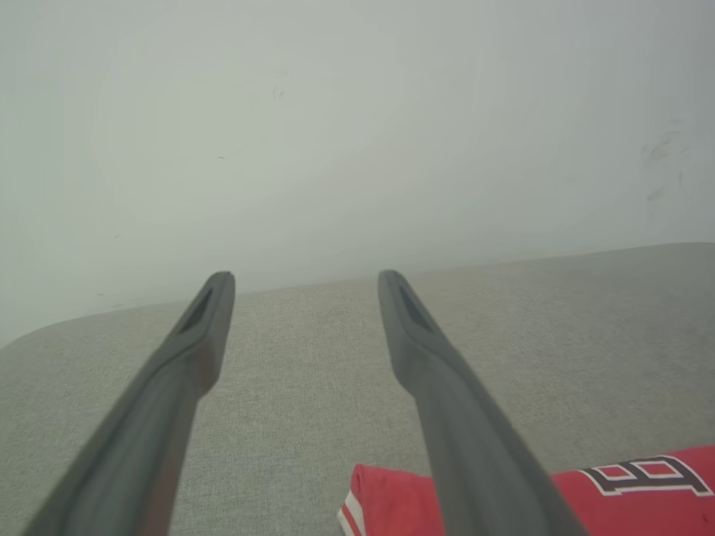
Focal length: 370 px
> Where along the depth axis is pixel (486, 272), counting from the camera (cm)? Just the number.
51.5
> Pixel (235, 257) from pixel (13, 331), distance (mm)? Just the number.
490
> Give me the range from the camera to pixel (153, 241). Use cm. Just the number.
62.7
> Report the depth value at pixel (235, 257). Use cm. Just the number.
66.6
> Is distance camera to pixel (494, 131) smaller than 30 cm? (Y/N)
N
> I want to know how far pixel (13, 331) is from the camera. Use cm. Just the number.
65.9
